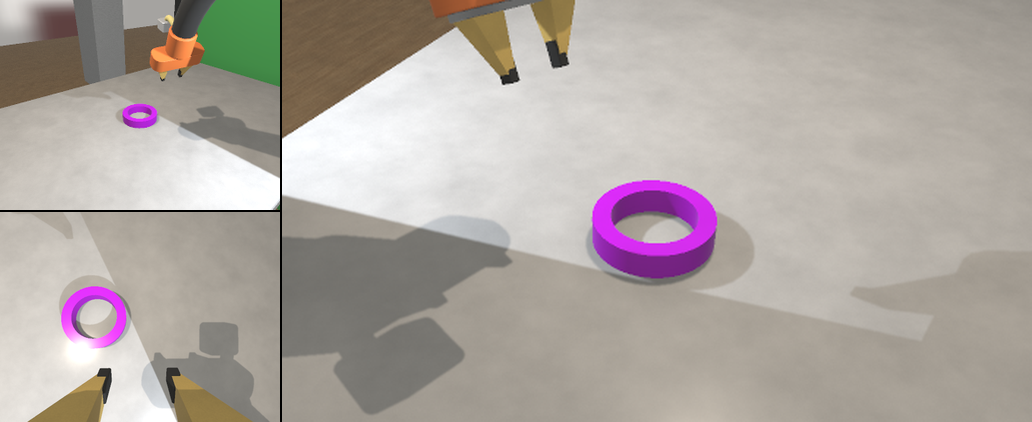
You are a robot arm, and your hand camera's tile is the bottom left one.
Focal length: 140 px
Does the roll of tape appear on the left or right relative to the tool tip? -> left
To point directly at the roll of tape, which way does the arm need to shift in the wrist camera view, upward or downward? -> up
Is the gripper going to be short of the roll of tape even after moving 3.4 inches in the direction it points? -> yes
